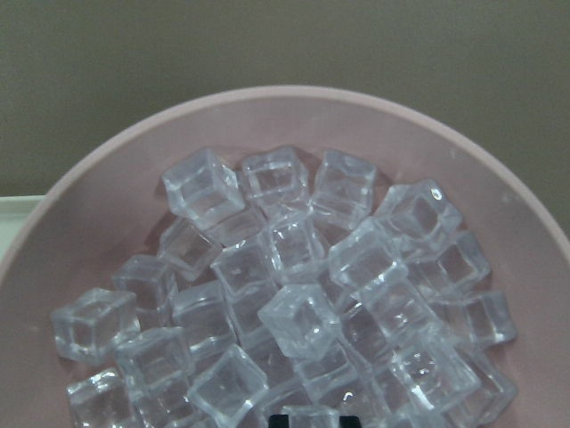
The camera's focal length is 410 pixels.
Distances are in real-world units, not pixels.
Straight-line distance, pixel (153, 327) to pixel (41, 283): 1.8 in.
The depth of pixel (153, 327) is 6.6 in.
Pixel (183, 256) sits 6.9 in from the camera.
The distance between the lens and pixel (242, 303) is 6.8 in.
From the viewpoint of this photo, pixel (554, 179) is 9.1 in away.
